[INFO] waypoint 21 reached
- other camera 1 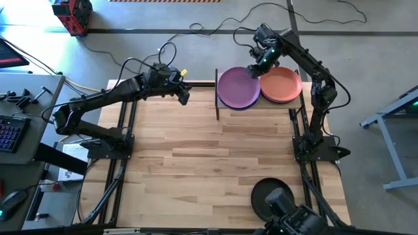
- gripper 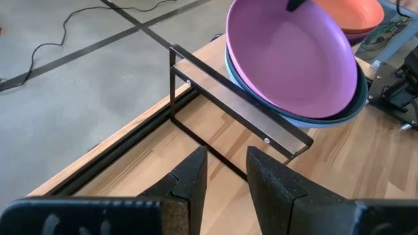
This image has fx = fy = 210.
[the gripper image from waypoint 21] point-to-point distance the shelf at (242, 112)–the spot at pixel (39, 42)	206.0 centimeters
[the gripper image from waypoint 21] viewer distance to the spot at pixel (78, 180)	31.5 centimeters
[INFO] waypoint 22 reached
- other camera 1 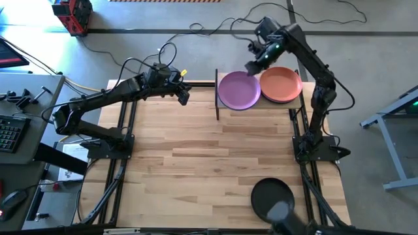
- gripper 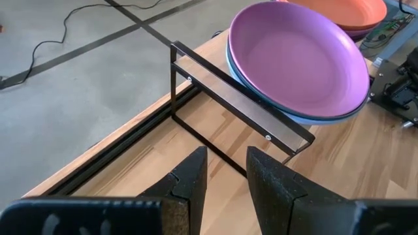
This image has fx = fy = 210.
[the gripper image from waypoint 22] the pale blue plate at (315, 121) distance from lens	23.5 centimeters
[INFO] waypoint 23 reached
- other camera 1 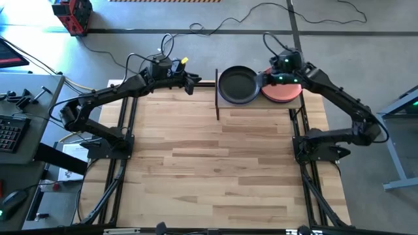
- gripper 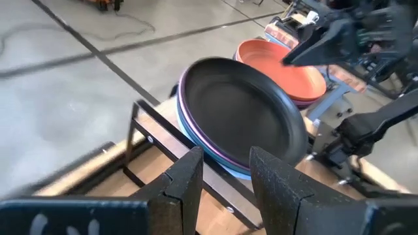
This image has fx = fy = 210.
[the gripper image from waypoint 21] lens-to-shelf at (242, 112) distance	26.8 centimeters
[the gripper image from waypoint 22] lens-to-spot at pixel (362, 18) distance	34.8 centimeters
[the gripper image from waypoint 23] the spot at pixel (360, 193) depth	59.1 centimeters
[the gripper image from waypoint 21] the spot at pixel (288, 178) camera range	7.0 centimeters
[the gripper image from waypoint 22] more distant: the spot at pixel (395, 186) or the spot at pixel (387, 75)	the spot at pixel (387, 75)
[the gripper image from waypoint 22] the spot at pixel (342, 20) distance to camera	34.2 centimeters
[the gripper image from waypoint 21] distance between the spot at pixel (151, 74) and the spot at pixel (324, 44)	150.8 centimeters
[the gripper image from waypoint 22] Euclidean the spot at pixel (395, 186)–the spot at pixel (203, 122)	40.2 centimeters
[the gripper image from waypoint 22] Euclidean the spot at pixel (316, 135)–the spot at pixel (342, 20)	22.7 centimeters
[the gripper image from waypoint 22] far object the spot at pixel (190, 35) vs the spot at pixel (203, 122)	the spot at pixel (190, 35)
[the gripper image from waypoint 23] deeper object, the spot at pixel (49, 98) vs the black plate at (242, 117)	the spot at pixel (49, 98)
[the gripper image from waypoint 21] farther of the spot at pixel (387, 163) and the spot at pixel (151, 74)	the spot at pixel (151, 74)
